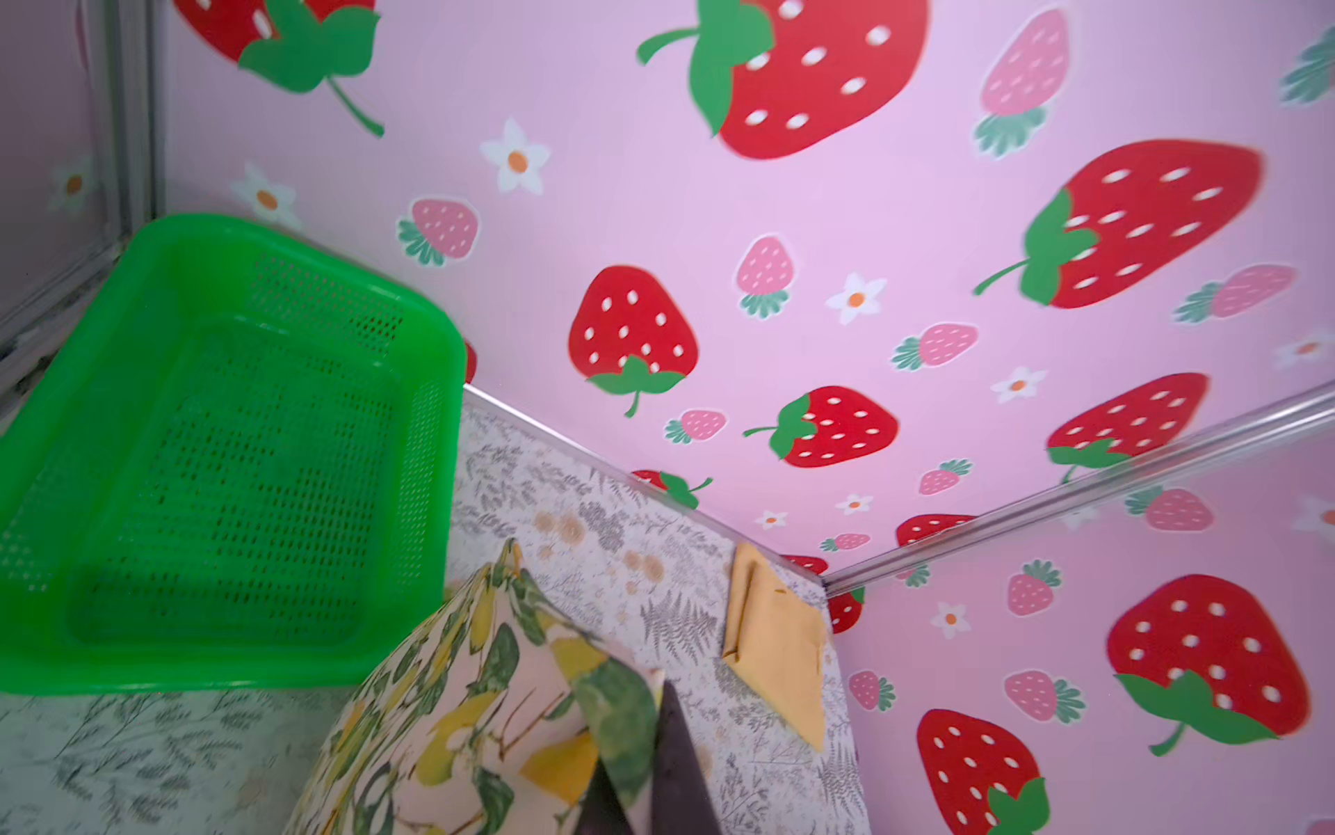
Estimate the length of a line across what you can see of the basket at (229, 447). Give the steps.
Physical span ≈ 37.2 cm
Opposite edges: (232, 219), (232, 686)
Span in the image = 686 - 219 = 467 px
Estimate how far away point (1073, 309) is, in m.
0.522
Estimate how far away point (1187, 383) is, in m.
0.598
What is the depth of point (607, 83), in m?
0.371
